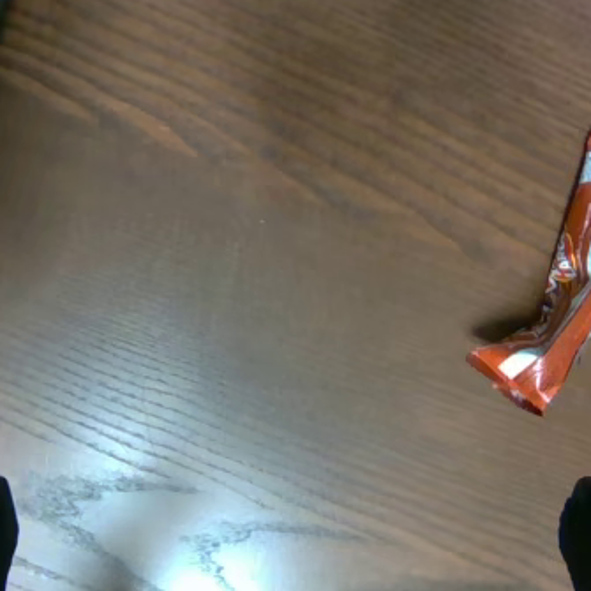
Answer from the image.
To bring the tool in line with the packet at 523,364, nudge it right.
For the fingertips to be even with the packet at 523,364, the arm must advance 7.8 in.
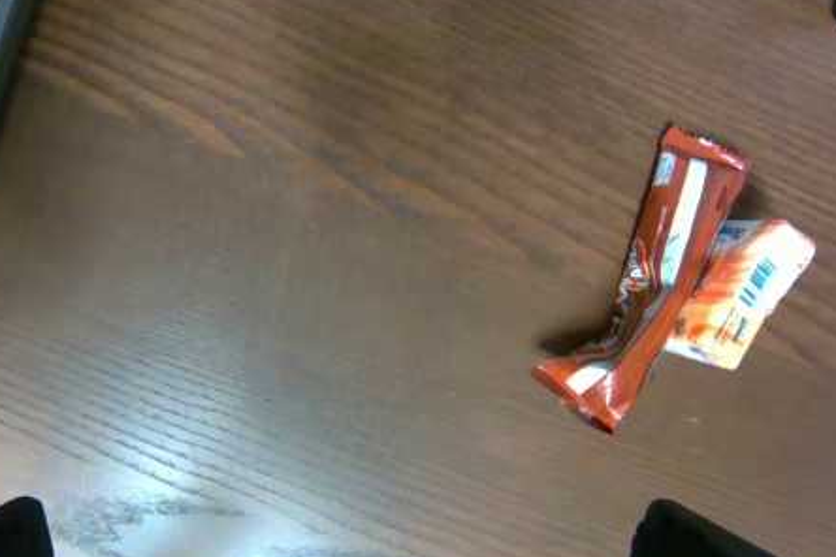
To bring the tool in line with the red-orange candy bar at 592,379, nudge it right.
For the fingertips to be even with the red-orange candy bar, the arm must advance 7.7 in.
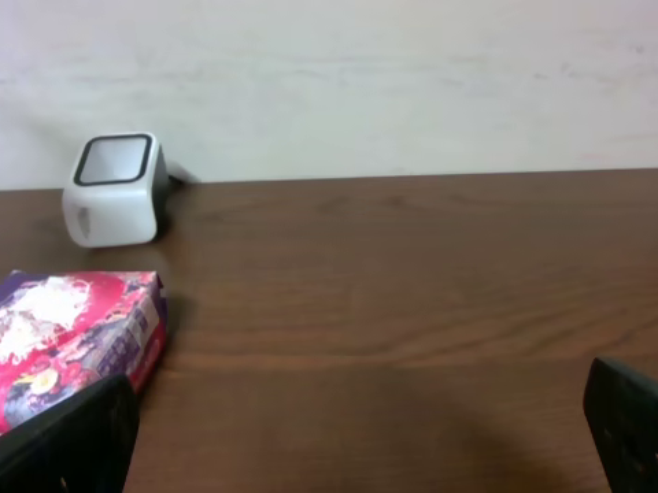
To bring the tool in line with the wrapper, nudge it left.
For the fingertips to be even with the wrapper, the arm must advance 6.0 in.
